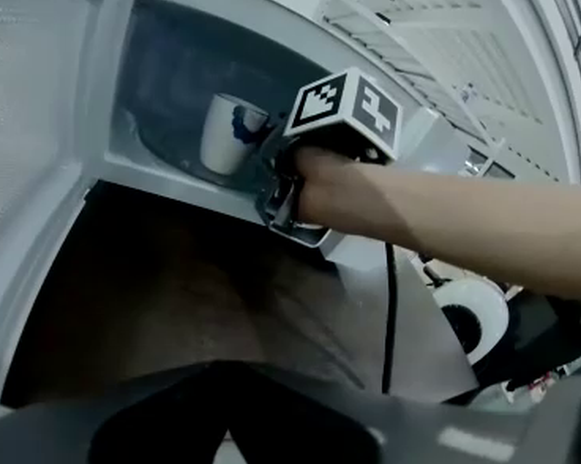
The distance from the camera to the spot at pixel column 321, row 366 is twenty-two centimetres.
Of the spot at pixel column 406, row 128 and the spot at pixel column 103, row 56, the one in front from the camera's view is the spot at pixel column 103, row 56.
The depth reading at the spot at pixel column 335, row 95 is twenty centimetres.
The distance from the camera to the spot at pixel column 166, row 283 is nineteen centimetres.
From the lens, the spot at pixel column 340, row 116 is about nineteen centimetres away.
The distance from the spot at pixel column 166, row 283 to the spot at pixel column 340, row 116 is twenty centimetres.
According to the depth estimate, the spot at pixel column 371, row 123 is twenty centimetres from the camera.
